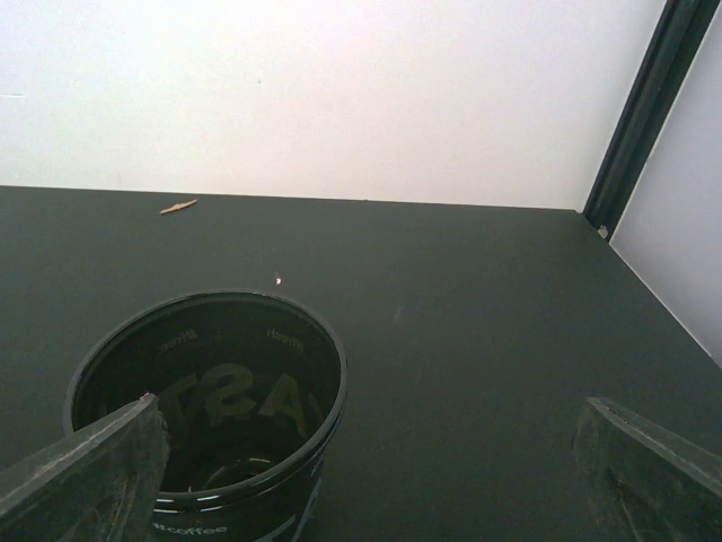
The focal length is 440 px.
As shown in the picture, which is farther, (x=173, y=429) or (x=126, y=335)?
(x=173, y=429)

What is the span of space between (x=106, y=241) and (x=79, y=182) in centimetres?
16.0

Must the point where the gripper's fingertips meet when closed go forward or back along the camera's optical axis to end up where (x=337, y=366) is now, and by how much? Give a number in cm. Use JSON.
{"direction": "forward", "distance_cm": 6.1}

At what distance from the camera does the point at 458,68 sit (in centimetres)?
42.6

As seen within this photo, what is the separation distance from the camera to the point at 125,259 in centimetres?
36.2

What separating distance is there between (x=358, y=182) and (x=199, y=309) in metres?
0.338

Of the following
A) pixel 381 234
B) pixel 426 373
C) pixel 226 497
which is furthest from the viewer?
pixel 381 234

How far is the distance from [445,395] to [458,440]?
0.101 ft

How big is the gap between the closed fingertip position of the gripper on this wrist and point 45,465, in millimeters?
58

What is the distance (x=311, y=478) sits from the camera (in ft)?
0.499

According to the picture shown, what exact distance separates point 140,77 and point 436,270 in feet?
1.114

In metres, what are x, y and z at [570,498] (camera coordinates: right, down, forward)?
(0.105, 0.111, 0.215)

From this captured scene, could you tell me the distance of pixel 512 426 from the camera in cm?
24.8

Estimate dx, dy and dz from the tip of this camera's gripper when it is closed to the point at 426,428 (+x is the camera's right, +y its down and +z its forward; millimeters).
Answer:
(36, 53, 149)

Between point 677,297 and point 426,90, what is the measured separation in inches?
12.02

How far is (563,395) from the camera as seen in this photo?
268 millimetres

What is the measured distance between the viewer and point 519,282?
1.200ft

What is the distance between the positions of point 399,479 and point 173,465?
4.23 inches

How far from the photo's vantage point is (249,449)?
8.60 inches

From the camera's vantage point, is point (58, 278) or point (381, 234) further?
point (381, 234)

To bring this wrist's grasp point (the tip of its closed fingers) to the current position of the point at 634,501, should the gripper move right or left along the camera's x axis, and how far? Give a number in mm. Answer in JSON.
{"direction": "right", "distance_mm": 46}

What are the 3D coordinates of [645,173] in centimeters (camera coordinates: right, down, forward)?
(30.2, -10.3, 45.5)

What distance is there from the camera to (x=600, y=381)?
280 millimetres

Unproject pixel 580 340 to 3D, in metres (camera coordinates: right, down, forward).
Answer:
(0.159, 0.048, 0.311)

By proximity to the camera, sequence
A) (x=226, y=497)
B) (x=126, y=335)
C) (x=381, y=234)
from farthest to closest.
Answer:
(x=381, y=234) → (x=126, y=335) → (x=226, y=497)

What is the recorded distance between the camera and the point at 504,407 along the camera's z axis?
259 mm

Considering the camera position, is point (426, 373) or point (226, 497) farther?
point (426, 373)
